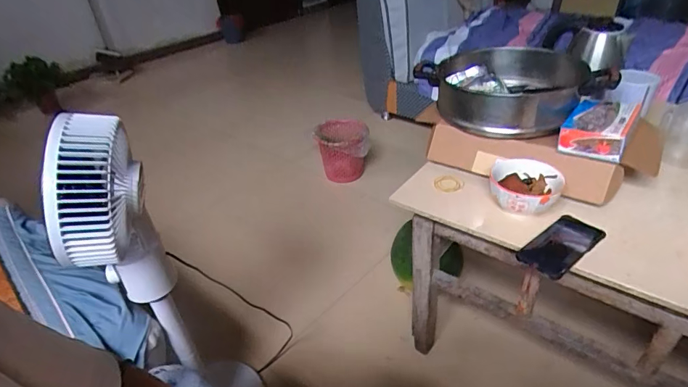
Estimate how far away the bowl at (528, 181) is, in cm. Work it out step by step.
Opposite edges: (489, 184), (565, 184)
True size ~ 14.7 cm
Size in pixels = 565 - 489 = 76 px
Focal length ~ 410 px
Distance from the camera = focal length * true size / size in pixels = 410 * 14.7 / 76 = 79.3 cm
